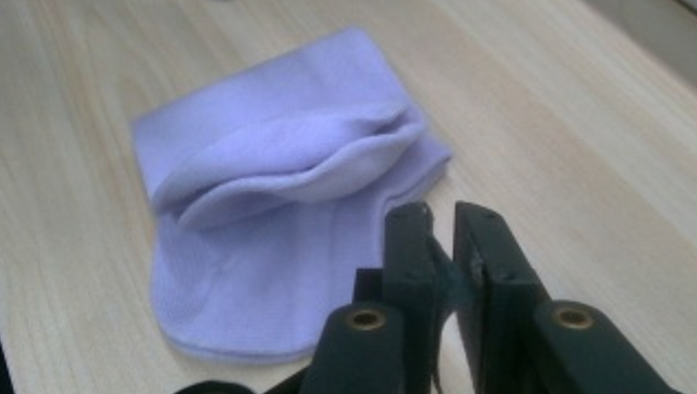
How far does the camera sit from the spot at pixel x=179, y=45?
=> 20.5 centimeters
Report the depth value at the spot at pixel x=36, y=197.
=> 17.6 centimeters
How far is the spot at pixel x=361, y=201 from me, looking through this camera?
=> 15.3 centimeters
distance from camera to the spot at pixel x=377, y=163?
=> 14.1 centimeters
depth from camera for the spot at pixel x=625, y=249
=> 14.0 centimeters
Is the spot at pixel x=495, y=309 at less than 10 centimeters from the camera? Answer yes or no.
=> yes
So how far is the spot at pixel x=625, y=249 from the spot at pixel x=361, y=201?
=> 8.4 centimeters
